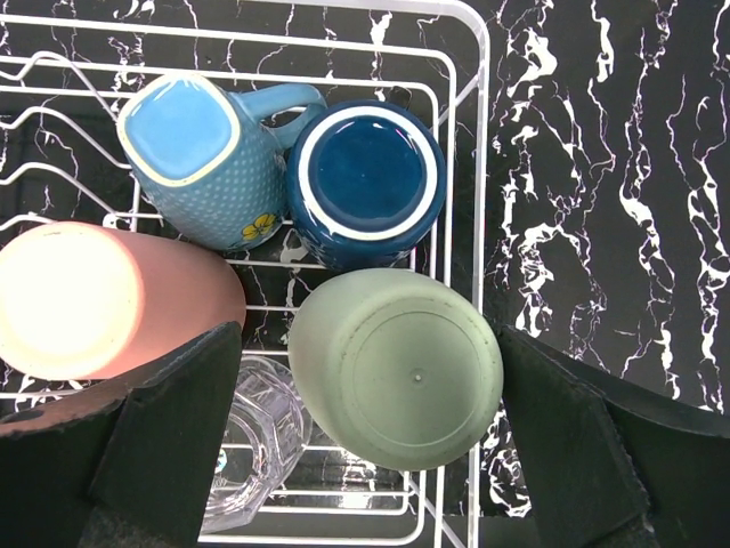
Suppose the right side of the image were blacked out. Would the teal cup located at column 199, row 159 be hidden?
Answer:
no
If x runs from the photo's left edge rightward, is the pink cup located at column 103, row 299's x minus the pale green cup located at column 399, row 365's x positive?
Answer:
no
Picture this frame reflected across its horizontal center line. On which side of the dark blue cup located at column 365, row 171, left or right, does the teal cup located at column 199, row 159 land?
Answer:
left
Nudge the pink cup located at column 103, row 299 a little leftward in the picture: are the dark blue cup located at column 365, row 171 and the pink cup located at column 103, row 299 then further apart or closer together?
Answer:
further apart
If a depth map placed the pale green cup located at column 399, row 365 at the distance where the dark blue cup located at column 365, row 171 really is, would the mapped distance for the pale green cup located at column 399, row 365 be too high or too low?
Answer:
too high
